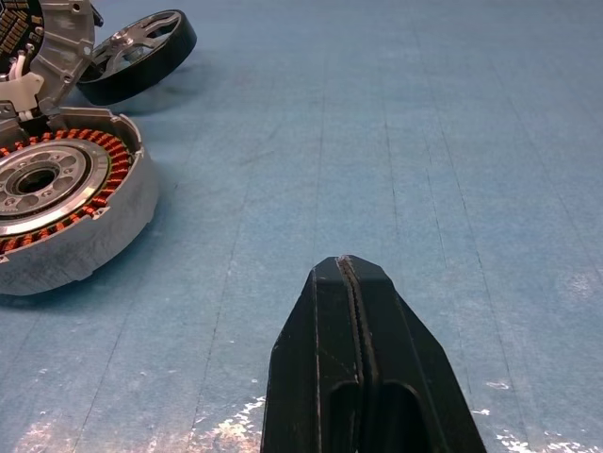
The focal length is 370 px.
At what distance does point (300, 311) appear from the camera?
3.00 inches

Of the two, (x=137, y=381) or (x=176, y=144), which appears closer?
(x=137, y=381)

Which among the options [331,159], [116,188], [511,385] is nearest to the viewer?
[511,385]

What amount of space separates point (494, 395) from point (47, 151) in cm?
20.8

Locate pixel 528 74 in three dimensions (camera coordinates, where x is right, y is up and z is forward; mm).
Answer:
(157, 103, 250)

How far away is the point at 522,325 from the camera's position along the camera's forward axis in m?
0.138

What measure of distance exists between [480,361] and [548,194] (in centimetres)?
9.9

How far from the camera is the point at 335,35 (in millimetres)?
301

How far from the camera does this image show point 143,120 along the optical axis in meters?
0.235

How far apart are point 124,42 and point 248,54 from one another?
0.288ft

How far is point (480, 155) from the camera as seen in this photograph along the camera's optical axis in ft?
0.657

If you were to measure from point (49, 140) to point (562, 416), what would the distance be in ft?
0.784

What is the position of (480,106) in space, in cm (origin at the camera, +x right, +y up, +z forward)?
(11.4, 7.5, 23.0)

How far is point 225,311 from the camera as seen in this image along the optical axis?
0.147 metres

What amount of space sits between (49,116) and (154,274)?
101mm

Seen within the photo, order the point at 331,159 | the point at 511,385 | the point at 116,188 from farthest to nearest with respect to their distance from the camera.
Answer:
the point at 331,159 > the point at 116,188 > the point at 511,385

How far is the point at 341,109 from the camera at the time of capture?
233mm

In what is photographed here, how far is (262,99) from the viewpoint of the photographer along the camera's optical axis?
24.4 cm

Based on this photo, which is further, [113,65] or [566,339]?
[113,65]

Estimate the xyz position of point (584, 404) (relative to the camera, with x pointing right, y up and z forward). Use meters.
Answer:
(0.094, -0.058, 0.120)

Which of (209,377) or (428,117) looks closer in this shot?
(209,377)

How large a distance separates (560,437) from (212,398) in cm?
11.1

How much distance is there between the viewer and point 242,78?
0.859ft
